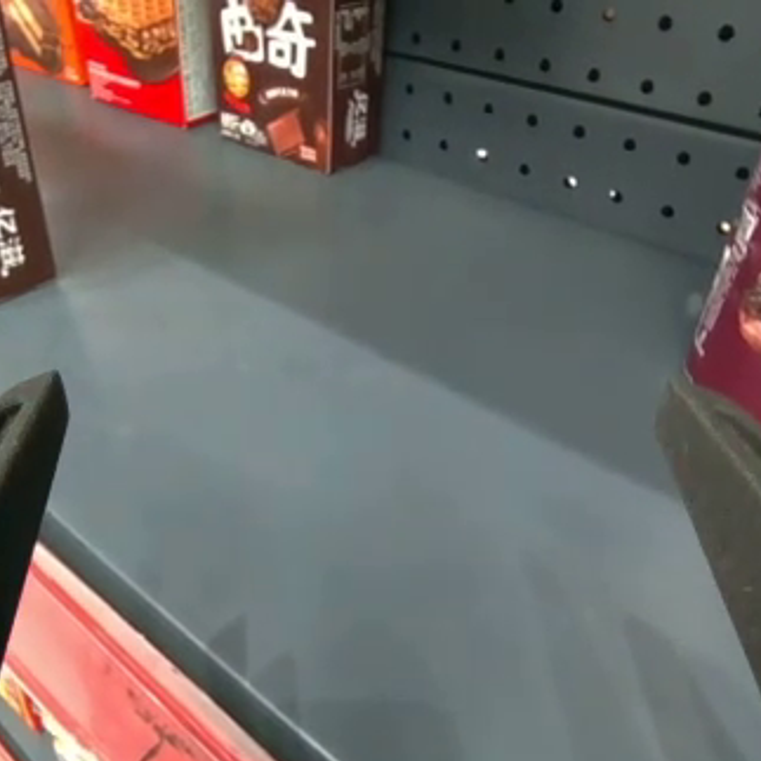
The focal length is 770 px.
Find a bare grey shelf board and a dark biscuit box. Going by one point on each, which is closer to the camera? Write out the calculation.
Bare grey shelf board: at (366, 352), depth ≈ 32.5 cm
Dark biscuit box: at (298, 45), depth ≈ 41.9 cm
Depths: 32.5 < 41.9
Closer: bare grey shelf board
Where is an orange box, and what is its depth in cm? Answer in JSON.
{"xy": [57, 50], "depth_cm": 54.1}
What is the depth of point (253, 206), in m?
0.422
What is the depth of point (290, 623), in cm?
22.6
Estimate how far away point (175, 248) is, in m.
0.387
